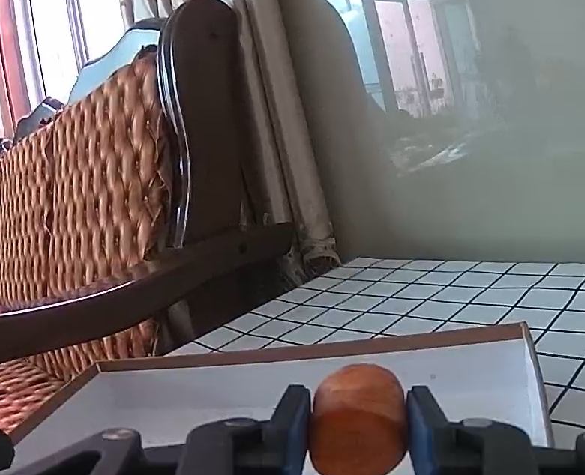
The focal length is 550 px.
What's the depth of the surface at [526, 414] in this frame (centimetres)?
The surface at [526, 414] sits about 29.4 cm away.

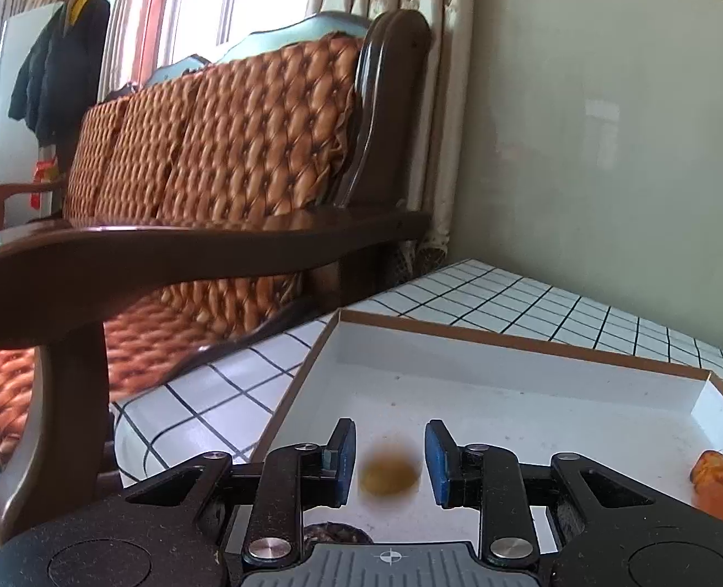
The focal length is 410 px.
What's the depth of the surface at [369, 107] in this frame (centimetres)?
The surface at [369, 107] sits about 54.4 cm away.

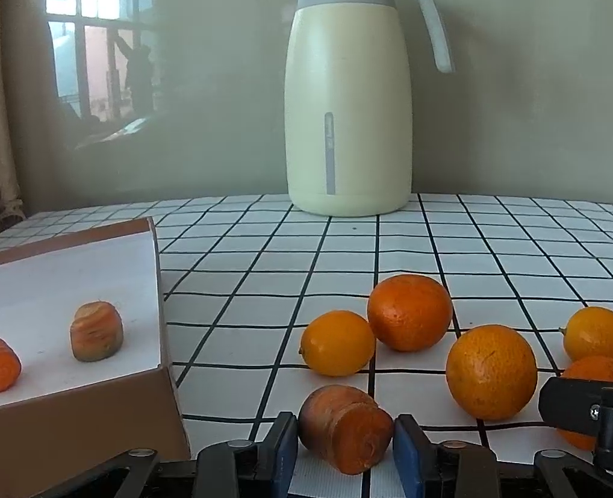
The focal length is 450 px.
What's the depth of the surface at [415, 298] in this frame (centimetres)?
The surface at [415, 298] sits about 20.8 cm away.

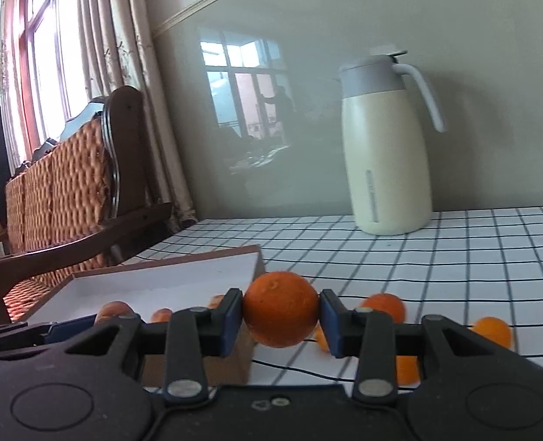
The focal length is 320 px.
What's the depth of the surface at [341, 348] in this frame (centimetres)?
The surface at [341, 348] sits about 9.3 cm away.

